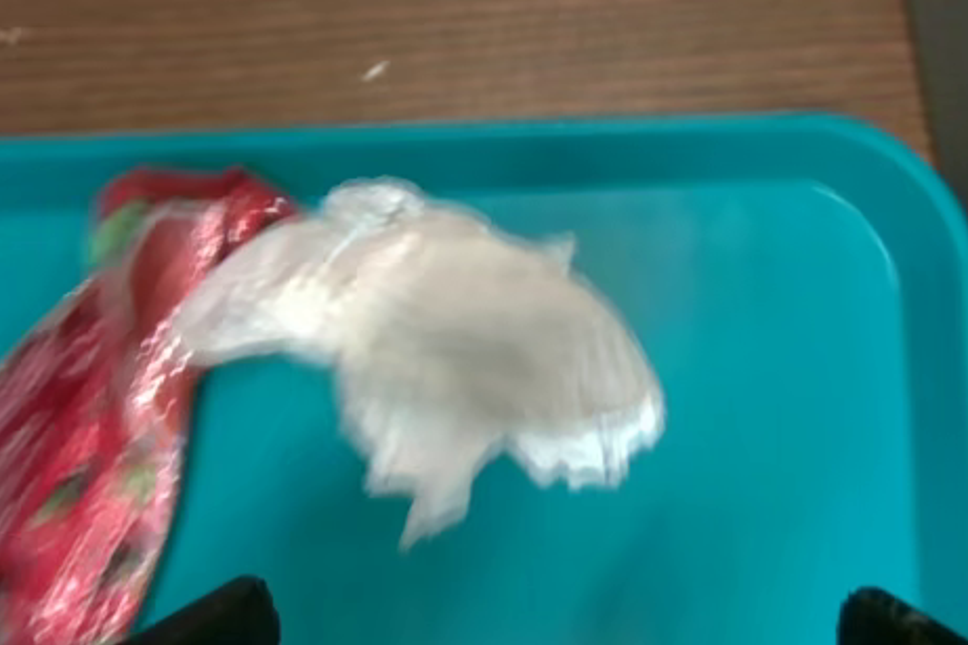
### From the camera's perspective, should a hand pushing the red wrapper sideways toward the gripper start on its right or left side?
left

### A crop window starts centred on the image; to bring it closer to the red wrapper, should it slide right or left?
left

